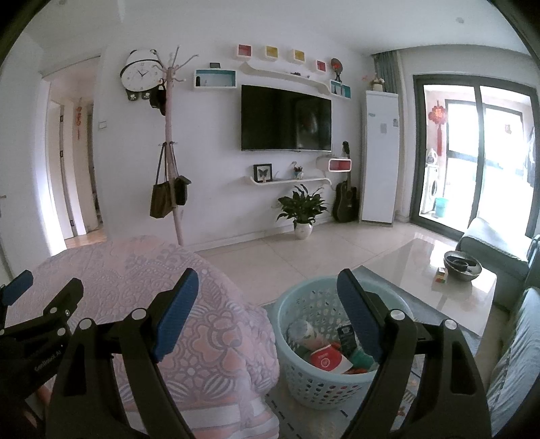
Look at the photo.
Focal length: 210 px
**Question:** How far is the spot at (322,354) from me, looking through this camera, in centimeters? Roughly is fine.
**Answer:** 35

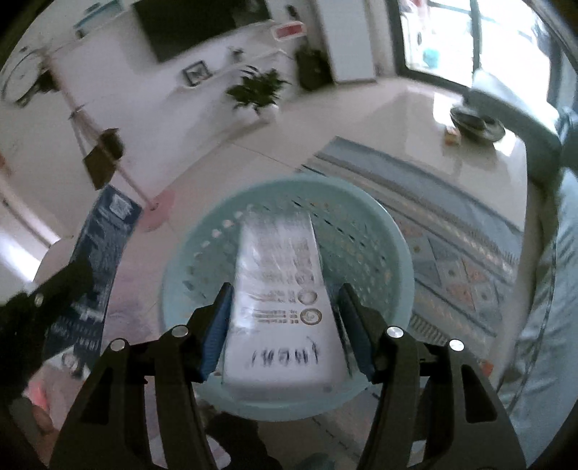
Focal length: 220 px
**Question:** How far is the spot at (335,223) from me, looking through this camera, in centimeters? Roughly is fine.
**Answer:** 26

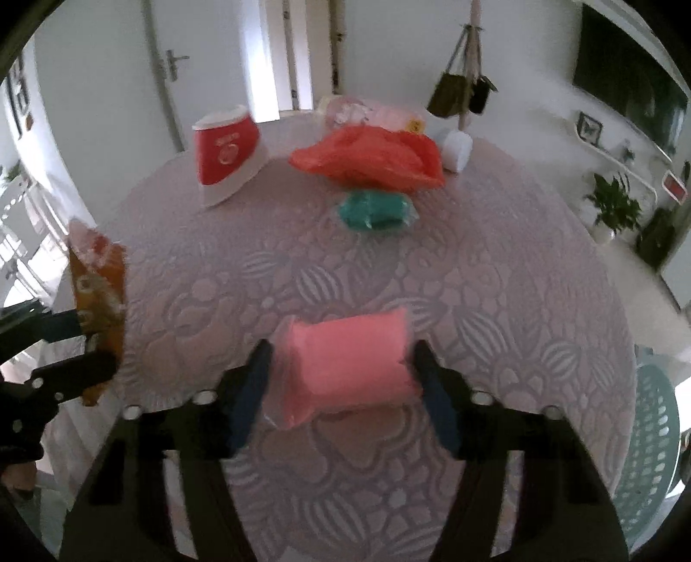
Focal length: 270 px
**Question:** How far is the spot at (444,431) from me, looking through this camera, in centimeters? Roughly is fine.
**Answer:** 7

